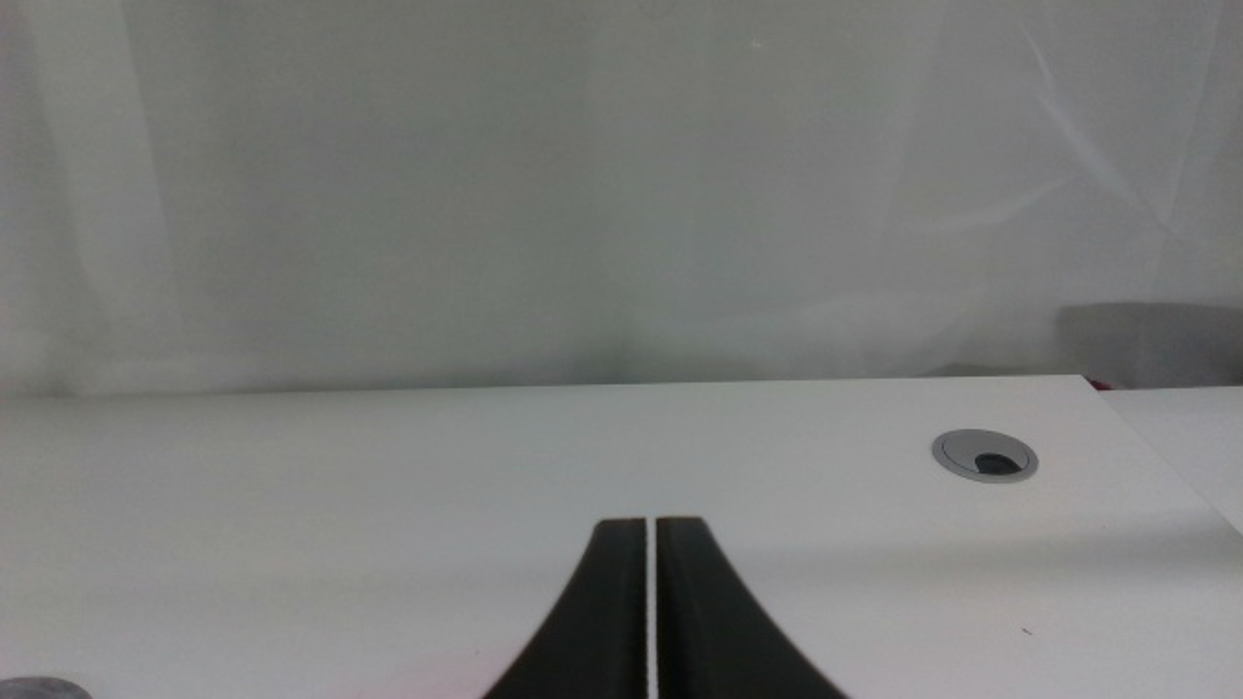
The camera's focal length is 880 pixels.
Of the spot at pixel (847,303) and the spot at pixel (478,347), the spot at pixel (847,303) is higher.
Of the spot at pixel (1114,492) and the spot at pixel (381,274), the spot at pixel (1114,492) is lower.
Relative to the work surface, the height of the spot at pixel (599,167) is 0.148 m.
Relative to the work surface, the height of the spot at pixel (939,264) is 0.071 m.
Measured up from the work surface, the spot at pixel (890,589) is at 0.000 m.
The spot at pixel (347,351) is 0.023 m above the work surface.
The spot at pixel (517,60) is 0.214 m above the work surface.
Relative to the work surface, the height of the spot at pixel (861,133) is 0.165 m.
